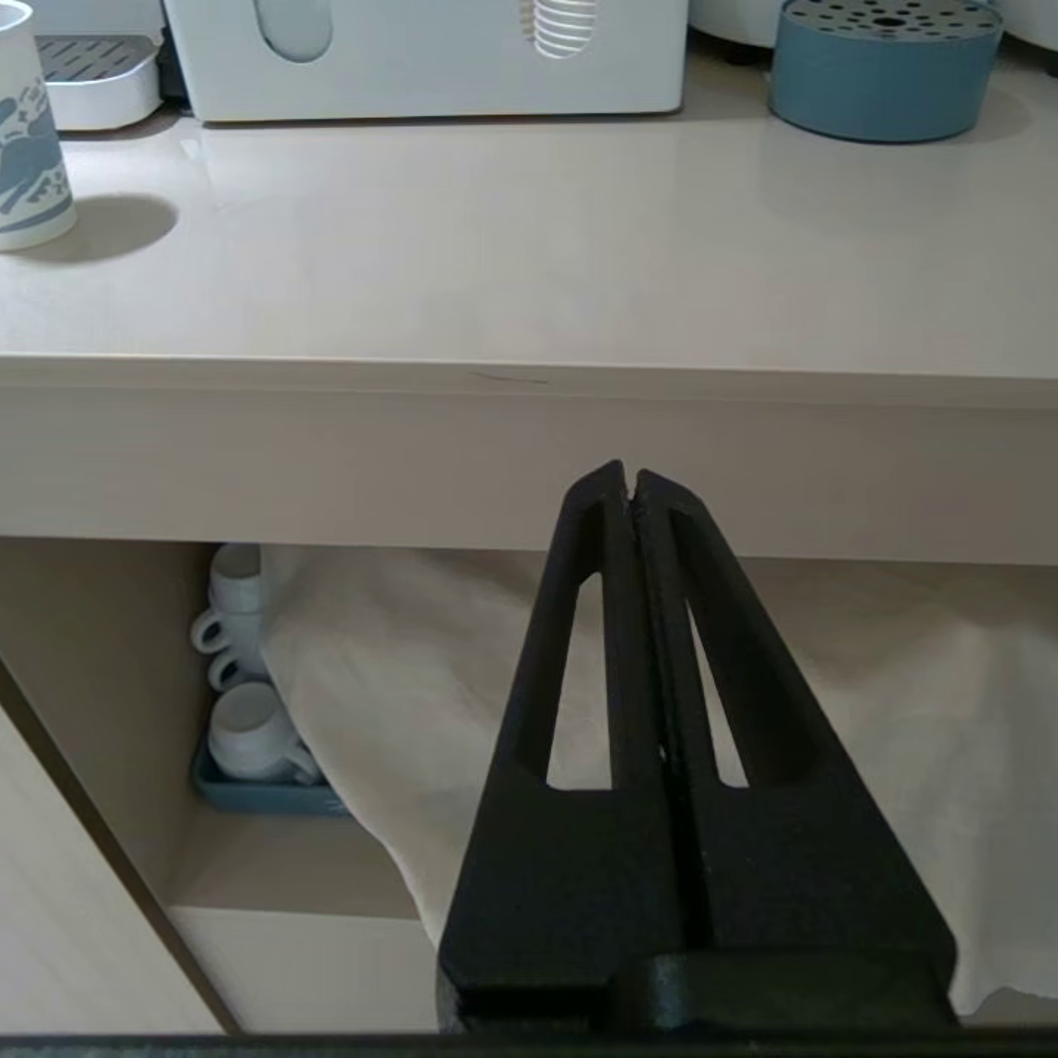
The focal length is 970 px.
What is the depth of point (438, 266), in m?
0.421
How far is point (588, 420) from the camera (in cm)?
37.8
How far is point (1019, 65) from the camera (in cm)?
61.2
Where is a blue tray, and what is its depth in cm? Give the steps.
Pixel: (256, 798)
Opposite edges: (193, 766), (318, 815)
Apparent size = √((318 − 193)² + (815 − 766)²) = 134 px
True size ≈ 10.6 cm
Distance from the camera = focal length × true size / apparent size = 970 × 10.6 / 134 = 76.7 cm
